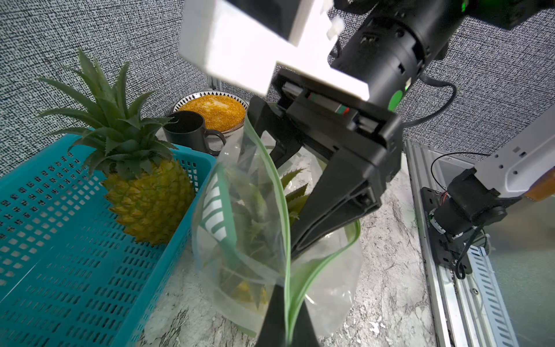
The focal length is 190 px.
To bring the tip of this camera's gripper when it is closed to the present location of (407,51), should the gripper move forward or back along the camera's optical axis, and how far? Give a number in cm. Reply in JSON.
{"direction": "forward", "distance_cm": 2.2}

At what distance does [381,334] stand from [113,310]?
0.396 metres

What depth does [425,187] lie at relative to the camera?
0.501 metres

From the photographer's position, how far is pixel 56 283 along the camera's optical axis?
10.87 inches

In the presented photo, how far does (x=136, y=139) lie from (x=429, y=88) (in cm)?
69.5

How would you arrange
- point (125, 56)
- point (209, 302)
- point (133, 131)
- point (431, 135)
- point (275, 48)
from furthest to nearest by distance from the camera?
point (431, 135) > point (125, 56) > point (209, 302) > point (133, 131) > point (275, 48)

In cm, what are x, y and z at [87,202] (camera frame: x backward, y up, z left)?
(-34.5, -4.2, 35.1)

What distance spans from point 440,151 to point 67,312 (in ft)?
3.075

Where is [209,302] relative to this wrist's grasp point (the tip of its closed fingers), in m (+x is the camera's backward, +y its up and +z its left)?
(-0.197, -0.128, 0.113)

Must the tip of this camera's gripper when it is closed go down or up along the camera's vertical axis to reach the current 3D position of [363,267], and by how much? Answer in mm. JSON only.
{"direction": "down", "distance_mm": 109}

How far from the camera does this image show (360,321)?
30.8 centimetres

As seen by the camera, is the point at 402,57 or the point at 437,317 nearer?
the point at 402,57

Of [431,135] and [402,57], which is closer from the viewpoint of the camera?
[402,57]

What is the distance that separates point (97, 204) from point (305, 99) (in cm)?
43.3

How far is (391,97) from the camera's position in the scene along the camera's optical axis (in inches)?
4.88

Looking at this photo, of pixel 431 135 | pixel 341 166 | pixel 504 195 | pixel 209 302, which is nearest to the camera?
pixel 341 166

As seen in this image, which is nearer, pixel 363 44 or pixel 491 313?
pixel 363 44

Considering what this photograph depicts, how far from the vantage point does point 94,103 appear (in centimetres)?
20.1

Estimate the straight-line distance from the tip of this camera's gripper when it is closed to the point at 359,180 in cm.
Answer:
6.1

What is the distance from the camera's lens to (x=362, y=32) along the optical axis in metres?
0.124

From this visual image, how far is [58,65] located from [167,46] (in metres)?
0.248

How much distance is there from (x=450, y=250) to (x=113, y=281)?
0.607 metres

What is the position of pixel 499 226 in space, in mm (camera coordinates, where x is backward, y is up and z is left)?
(-478, -115, -535)

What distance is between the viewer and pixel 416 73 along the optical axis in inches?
5.03

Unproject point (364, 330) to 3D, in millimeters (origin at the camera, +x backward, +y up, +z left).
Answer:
(-301, -225, -126)

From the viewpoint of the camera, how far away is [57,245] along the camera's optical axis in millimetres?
305

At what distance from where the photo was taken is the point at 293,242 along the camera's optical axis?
0.376ft
